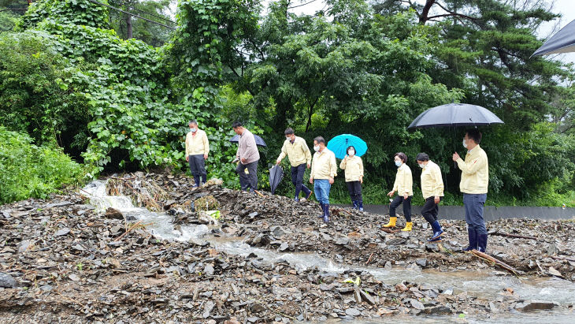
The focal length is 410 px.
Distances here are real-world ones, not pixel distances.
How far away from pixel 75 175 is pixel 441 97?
1163 centimetres

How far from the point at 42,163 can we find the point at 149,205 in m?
2.93

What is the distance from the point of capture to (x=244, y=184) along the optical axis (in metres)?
11.0

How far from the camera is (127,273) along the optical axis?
5.14 metres

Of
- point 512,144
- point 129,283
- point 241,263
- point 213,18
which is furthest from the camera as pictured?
point 512,144

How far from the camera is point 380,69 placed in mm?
15336

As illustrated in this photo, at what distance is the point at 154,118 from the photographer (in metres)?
13.9

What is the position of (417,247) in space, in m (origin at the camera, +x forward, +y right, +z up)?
(6.94, 2.22, -1.46)

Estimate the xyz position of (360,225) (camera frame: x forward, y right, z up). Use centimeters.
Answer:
(902, 161, -141)

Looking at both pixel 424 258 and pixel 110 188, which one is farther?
pixel 110 188

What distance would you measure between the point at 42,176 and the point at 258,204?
540 centimetres

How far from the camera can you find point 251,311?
4160 mm

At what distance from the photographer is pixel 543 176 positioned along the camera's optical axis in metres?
21.7

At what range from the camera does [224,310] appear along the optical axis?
13.6 ft

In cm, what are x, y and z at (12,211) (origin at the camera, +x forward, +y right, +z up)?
(764, -516, -93)

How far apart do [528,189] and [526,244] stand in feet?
54.0

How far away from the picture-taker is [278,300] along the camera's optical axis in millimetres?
4434

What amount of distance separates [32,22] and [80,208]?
10.3m

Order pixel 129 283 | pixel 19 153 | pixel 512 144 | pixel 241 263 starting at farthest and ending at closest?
pixel 512 144 → pixel 19 153 → pixel 241 263 → pixel 129 283

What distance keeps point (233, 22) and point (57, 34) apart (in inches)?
235

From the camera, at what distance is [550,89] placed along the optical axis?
59.5 feet

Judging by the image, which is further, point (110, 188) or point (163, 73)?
point (163, 73)

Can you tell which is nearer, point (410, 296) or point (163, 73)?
point (410, 296)
